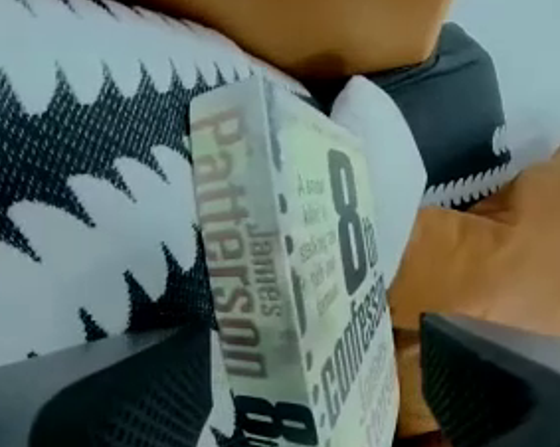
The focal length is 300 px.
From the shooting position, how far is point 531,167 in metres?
0.328

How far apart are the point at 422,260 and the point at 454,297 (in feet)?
0.184

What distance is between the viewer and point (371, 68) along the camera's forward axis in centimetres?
33.5

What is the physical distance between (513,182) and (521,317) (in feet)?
0.578

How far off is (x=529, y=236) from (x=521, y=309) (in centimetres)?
9.2

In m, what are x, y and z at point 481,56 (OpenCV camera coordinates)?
(0.335, -0.272, 0.382)

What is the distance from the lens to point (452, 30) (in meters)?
0.364

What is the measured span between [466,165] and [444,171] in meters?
0.041

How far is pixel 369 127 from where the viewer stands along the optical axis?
24.9 centimetres

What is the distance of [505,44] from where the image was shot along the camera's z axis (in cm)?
40.4

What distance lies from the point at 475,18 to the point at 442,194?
13.88 inches

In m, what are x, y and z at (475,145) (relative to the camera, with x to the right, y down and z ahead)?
(0.322, -0.121, 0.419)

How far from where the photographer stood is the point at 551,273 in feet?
0.959

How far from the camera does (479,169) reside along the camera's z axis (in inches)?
16.95

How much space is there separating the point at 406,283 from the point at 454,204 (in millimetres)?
223

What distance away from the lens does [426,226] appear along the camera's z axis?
0.327 m

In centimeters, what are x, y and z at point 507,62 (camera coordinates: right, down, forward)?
(42.6, -29.3, 41.4)

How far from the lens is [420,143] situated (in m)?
0.427
